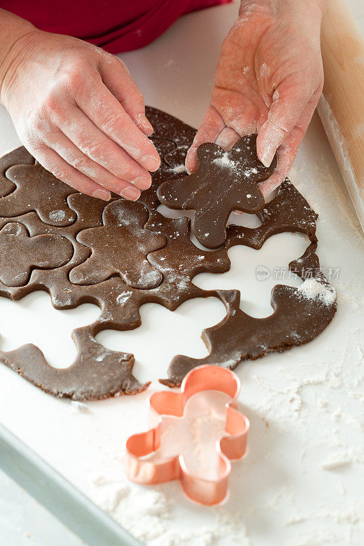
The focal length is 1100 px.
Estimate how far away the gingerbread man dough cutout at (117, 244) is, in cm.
88.8
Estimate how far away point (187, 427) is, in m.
0.767
